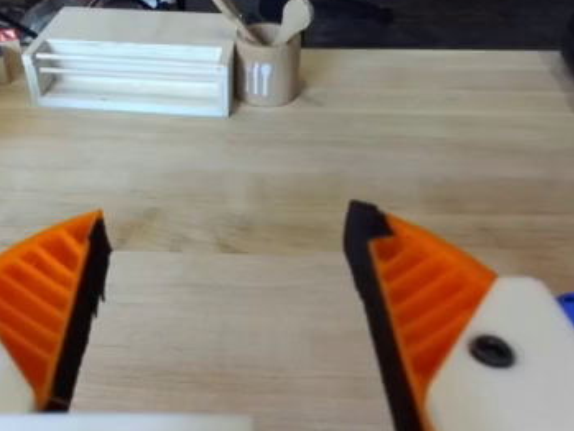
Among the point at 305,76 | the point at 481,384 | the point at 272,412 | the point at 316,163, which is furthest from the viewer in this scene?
the point at 305,76

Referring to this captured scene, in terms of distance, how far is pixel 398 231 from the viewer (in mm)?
168

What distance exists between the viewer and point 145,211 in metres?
0.407

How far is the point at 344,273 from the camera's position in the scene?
383 millimetres

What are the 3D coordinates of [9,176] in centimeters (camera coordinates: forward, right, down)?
(42.0, -20.3, -2.8)

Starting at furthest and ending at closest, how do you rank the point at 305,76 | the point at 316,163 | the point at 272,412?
the point at 305,76 > the point at 316,163 > the point at 272,412

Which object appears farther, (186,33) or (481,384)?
(186,33)

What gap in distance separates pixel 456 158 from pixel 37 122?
33.4 cm

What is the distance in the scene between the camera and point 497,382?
11.5cm

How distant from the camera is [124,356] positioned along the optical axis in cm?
32.6

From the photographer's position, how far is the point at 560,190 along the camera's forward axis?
1.506 ft

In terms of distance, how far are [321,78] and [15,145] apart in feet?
0.892

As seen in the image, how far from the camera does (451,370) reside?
118 millimetres

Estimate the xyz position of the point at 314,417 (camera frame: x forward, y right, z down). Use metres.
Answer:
(0.314, 0.013, 0.101)

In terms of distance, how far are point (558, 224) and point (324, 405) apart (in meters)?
0.219

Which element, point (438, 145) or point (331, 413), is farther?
point (438, 145)

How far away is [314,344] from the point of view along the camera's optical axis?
0.344 m

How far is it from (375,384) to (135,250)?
0.165m

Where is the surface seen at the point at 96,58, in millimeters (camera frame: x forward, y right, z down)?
(519, -171, -141)

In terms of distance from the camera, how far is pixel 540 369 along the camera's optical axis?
0.118m

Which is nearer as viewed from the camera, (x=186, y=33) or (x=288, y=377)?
(x=288, y=377)

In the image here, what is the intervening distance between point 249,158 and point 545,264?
211 mm

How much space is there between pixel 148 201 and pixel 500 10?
229.9 centimetres
